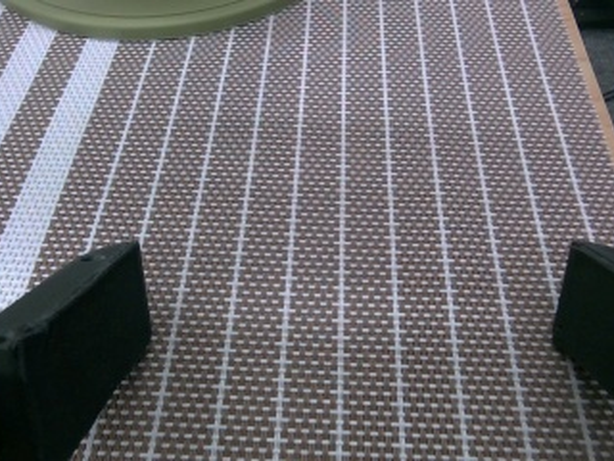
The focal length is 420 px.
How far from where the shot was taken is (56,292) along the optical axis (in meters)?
0.06

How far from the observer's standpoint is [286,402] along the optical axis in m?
0.09

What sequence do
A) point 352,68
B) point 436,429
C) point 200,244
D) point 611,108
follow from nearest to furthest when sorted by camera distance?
point 436,429 < point 200,244 < point 352,68 < point 611,108

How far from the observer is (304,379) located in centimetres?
9.1

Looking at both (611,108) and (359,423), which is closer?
(359,423)

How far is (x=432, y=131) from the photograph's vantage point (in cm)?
12.2

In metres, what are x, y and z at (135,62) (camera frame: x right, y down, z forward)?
(-0.056, -0.055, 0.137)

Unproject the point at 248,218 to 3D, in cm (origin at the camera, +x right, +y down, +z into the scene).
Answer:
(-1.5, -0.3, 11.0)

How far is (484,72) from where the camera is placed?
0.13 meters

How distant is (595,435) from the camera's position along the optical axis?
85mm

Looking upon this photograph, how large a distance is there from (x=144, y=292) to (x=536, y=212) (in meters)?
0.10

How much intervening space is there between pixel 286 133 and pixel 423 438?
8.6 cm

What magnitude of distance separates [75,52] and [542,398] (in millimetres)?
168

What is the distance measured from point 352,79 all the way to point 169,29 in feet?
0.21

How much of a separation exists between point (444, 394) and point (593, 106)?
101mm

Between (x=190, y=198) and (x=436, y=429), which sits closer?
(x=436, y=429)

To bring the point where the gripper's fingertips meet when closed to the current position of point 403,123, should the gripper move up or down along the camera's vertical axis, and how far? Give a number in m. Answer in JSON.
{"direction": "up", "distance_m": 0.038}

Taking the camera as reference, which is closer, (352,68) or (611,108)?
(352,68)

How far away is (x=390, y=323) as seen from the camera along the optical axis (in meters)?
0.10

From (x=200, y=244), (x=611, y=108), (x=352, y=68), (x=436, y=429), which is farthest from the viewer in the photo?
(x=611, y=108)

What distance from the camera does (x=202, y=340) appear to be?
9.6 centimetres

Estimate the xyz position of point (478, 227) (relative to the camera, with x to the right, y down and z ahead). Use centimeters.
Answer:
(4.5, -0.1, 10.7)

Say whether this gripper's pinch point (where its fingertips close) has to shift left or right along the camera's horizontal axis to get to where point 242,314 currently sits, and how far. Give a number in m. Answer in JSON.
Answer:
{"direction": "left", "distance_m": 0.026}

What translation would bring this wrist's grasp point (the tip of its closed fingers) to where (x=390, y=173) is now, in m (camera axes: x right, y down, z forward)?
(0.012, -0.022, 0.003)

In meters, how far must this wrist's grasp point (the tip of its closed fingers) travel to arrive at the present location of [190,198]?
0.04

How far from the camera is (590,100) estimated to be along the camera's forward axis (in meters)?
0.13

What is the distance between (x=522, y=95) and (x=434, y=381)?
93mm
